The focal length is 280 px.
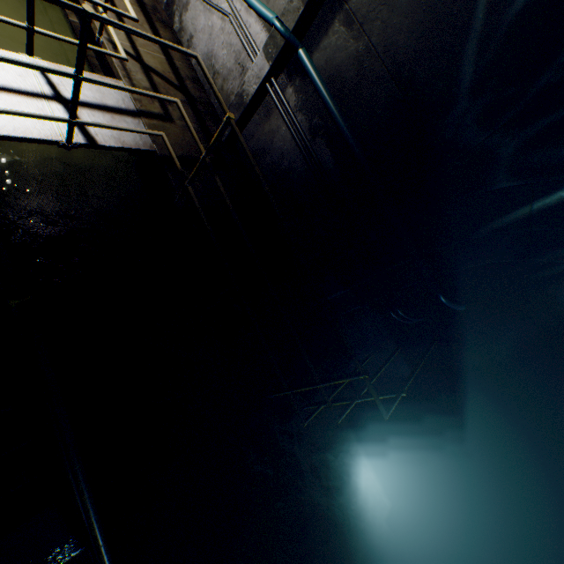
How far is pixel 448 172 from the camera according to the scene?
8.68 ft

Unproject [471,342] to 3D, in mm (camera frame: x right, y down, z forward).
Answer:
(2222, 706, 3299)

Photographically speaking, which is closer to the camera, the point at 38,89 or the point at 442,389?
the point at 38,89

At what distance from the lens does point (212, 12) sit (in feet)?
13.6

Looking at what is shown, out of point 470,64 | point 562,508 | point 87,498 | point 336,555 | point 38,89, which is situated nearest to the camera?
point 87,498

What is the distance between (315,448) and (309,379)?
5.18ft

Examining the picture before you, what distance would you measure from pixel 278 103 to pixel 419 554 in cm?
646

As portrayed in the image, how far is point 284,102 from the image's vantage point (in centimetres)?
359

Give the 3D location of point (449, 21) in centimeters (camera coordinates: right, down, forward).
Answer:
(132, -205, 222)

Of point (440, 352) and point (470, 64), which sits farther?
point (440, 352)

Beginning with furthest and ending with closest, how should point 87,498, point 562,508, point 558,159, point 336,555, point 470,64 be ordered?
point 336,555
point 562,508
point 470,64
point 558,159
point 87,498

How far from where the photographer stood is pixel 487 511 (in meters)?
3.65

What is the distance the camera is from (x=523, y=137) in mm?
2111

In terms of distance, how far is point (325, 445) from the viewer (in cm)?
447

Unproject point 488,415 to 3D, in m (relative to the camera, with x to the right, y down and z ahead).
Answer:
(2.47, 1.60, 3.37)

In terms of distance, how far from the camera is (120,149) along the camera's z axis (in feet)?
10.5

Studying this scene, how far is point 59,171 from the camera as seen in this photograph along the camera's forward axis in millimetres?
3611

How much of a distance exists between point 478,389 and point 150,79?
5863mm

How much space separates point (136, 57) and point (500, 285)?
5.42 m

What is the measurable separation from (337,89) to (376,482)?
5718 mm

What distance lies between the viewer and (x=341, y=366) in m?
3.97

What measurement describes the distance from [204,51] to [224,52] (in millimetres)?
486

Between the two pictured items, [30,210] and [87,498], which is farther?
[30,210]
